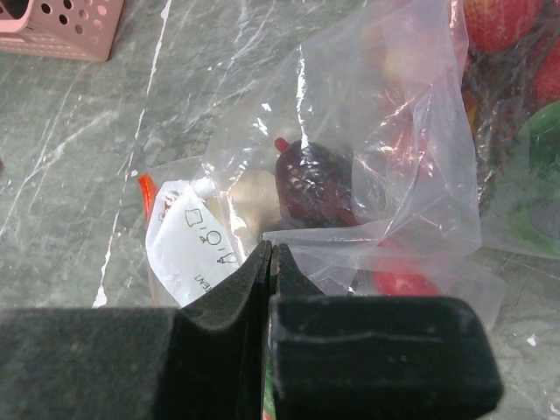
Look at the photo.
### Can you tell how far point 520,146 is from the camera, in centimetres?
14.5 centimetres.

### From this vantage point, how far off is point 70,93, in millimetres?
382 millimetres.

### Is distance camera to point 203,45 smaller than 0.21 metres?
No.

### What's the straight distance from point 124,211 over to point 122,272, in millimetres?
58 millimetres.

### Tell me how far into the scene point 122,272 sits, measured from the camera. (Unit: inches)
12.6 inches.

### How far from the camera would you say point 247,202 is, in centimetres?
22.9 centimetres.

